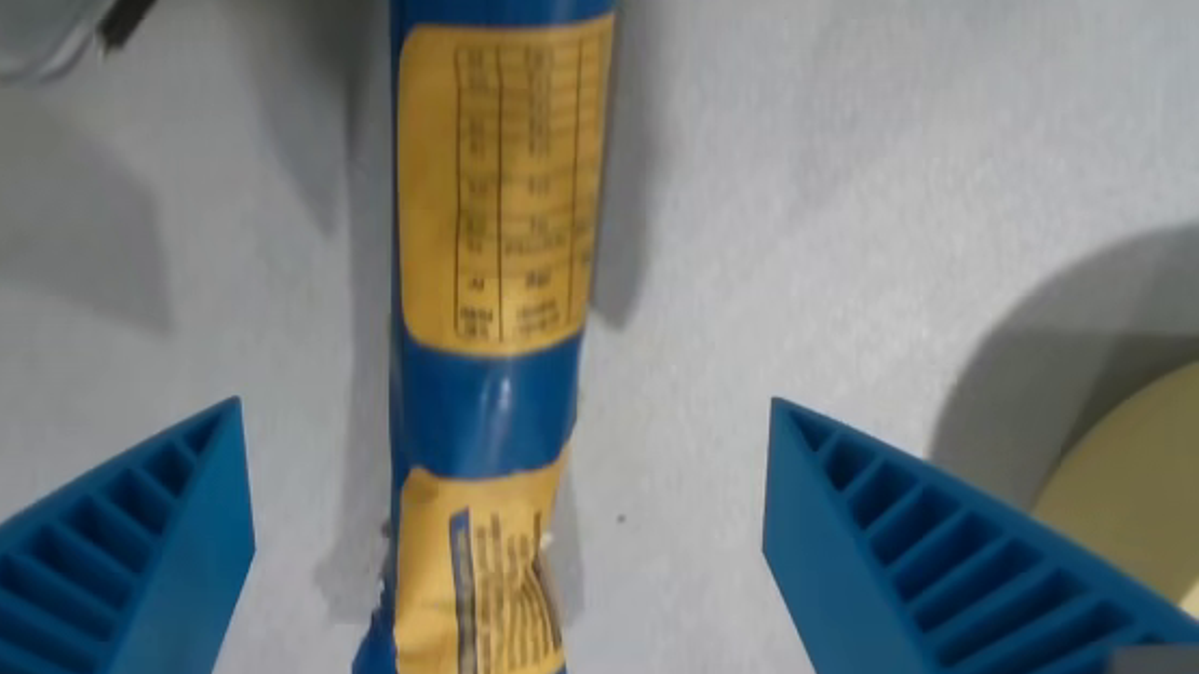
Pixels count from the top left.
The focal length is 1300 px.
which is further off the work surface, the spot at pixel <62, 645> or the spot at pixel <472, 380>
spot at pixel <62, 645>
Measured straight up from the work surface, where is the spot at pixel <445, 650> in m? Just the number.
0.031
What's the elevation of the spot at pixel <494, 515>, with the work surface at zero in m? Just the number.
0.033
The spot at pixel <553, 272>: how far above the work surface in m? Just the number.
0.034
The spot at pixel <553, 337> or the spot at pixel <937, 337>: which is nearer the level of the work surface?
spot at pixel <937, 337>
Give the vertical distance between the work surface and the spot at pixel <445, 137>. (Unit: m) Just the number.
0.033
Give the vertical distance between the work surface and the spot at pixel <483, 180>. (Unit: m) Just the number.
0.035
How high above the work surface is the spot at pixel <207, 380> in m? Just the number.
0.000
